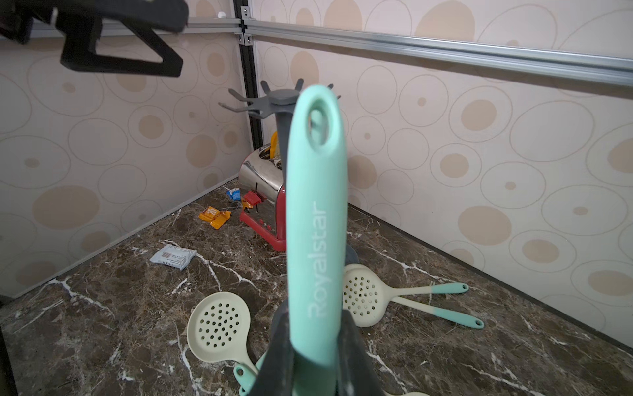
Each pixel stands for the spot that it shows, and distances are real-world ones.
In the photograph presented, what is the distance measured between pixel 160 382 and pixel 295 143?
485 millimetres

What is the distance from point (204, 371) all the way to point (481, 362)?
494 millimetres

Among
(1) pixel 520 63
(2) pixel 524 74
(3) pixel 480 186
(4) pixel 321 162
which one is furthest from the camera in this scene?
(3) pixel 480 186

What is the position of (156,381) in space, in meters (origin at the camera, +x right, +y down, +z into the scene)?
(-0.261, 0.282, 0.362)

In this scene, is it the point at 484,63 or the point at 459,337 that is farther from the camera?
the point at 459,337

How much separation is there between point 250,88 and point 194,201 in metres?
0.396

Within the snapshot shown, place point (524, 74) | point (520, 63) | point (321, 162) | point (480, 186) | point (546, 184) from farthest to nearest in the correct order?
point (480, 186)
point (546, 184)
point (524, 74)
point (520, 63)
point (321, 162)

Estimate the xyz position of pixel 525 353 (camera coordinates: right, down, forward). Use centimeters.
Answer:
(39.9, 27.8, 42.0)

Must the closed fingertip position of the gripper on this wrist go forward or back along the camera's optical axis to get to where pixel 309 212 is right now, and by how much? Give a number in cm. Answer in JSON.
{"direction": "back", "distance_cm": 2.3}

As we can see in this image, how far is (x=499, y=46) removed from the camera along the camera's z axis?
372 mm

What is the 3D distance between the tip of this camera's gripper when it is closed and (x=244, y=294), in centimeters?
43.7

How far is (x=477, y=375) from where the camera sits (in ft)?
1.278

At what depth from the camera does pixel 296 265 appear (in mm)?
75

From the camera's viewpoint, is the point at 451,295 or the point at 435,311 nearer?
the point at 435,311

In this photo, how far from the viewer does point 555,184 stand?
1.388 ft

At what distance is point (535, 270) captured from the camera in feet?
1.660

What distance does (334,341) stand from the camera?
0.081 metres

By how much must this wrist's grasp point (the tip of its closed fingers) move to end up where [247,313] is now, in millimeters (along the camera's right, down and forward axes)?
(-129, 154, 323)

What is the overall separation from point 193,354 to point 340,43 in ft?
2.161

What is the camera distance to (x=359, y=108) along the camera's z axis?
590 millimetres

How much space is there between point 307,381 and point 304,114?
3.47 inches

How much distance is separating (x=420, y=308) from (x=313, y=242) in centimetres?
47.5

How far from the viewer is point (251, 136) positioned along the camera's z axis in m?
0.866

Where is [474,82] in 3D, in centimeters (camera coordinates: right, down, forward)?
(30.7, -20.6, 42.6)

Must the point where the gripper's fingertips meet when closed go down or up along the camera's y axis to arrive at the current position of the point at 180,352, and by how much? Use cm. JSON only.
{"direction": "down", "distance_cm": 20.9}

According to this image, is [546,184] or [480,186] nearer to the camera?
[546,184]

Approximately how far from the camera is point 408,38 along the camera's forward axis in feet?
1.395
